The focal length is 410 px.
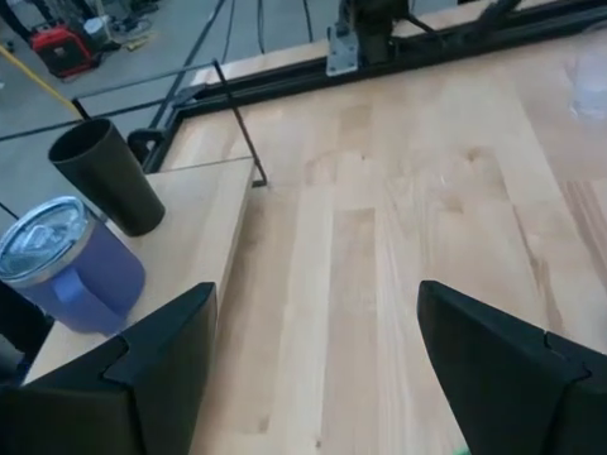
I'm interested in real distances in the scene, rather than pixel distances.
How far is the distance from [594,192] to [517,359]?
1.408 ft

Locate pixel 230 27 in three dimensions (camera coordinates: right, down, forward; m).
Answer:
(-0.599, -1.643, 3.332)

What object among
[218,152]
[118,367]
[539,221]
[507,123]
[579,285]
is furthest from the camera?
[218,152]

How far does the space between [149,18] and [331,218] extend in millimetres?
4667

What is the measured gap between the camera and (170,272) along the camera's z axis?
0.436 metres

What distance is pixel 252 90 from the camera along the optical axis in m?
0.720

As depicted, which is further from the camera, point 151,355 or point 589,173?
point 589,173

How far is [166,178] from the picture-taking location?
1.833 ft

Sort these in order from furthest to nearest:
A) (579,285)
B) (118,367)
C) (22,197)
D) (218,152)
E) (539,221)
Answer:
1. (22,197)
2. (218,152)
3. (539,221)
4. (579,285)
5. (118,367)

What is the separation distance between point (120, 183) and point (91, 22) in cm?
446.5

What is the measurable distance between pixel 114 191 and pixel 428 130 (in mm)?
394

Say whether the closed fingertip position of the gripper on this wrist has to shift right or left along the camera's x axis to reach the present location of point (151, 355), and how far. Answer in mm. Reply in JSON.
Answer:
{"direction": "left", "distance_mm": 29}

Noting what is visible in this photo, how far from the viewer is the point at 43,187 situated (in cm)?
242.3

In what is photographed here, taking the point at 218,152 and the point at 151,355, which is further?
the point at 218,152

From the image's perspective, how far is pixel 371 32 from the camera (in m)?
0.632

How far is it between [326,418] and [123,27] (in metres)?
4.834

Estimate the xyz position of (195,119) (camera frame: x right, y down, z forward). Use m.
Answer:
(-0.198, -0.197, 0.738)

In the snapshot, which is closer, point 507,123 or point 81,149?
point 81,149

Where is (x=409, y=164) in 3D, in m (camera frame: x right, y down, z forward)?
(0.129, -0.077, 0.511)

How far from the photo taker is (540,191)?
433 mm

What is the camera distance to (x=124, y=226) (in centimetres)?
47.6

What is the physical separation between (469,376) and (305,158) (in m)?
0.509

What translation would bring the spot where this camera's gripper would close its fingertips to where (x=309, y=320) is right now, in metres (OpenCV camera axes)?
(0.001, 0.072, 0.296)

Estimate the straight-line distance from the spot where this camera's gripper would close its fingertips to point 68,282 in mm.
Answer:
312

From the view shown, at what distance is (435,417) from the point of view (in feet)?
1.048

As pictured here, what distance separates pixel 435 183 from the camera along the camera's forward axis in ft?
1.572

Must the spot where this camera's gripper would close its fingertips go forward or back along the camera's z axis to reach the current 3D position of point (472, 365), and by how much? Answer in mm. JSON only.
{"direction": "back", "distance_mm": 26}
